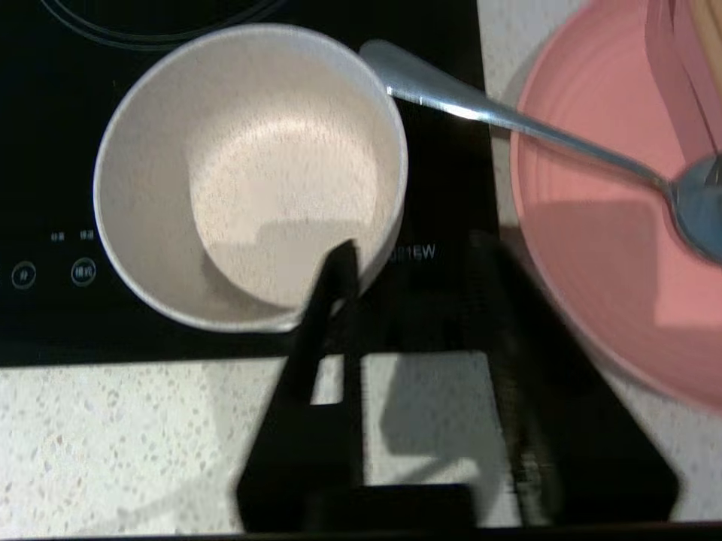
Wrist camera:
depth to the surface at <720, 367>:
18 cm
farthest of the surface at <165, 75> and the surface at <14, 415>:
the surface at <14, 415>
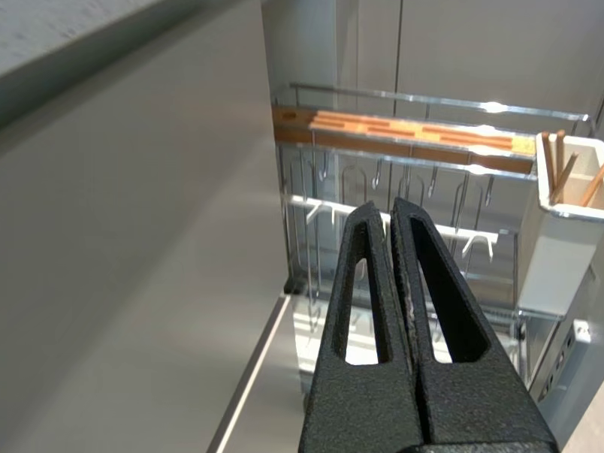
depth to the surface at <119, 174>:
26 cm
farthest of the surface at <167, 379> and the surface at <318, 13>:
the surface at <318, 13>
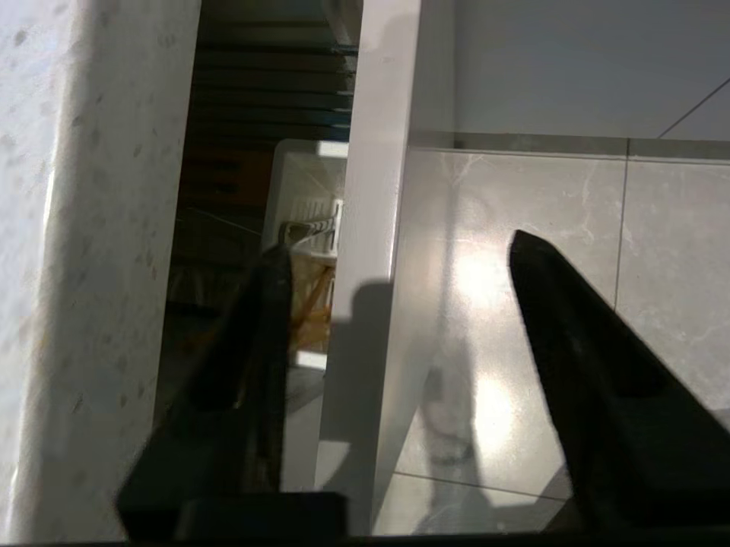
depth to the surface at <2, 321>:
10 cm
farthest of the surface at <635, 226> and the surface at <49, 282>:
the surface at <635, 226>
